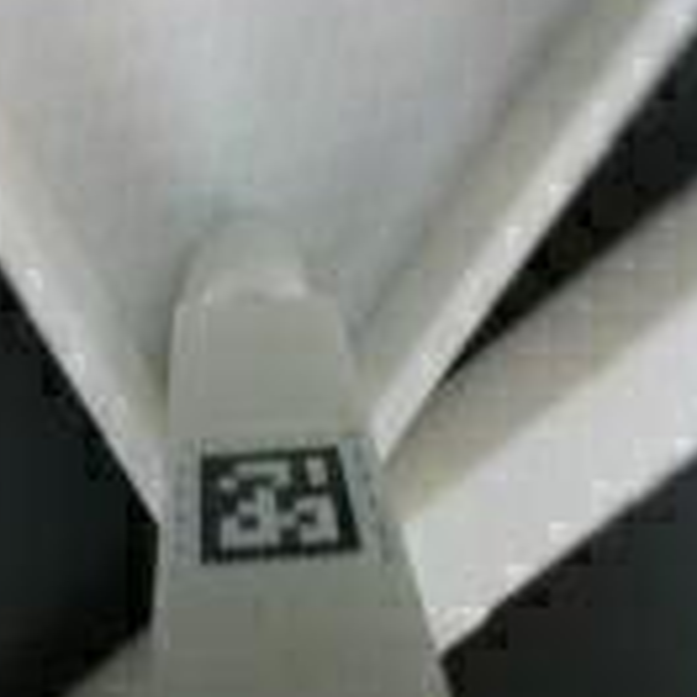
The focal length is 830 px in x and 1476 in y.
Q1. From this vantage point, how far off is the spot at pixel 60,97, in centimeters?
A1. 18.0 cm

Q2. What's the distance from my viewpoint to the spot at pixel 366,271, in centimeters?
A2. 20.0 cm

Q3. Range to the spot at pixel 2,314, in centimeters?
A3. 18.7 cm

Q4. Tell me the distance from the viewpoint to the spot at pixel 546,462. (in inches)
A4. 7.4 in

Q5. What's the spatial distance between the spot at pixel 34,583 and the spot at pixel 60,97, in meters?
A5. 0.069 m

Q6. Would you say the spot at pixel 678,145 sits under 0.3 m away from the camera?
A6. Yes

